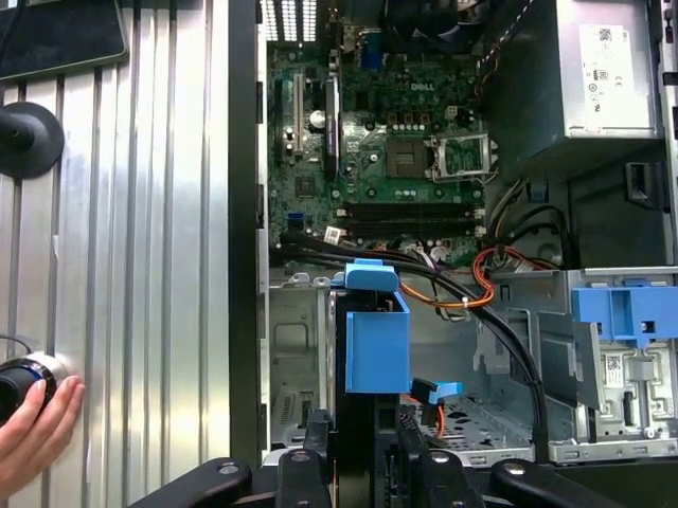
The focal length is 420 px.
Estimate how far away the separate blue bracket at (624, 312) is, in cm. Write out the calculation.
Actual size ≈ 4.0 cm
Edge pixels: (624, 286), (624, 340)
Apparent size = 340 − 286 = 54 px
Depth = focal length × actual size / apparent size = 420 × 4.0 / 54 = 31.1 cm
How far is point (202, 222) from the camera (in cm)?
45.2
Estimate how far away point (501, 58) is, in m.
0.429
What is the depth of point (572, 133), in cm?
32.6
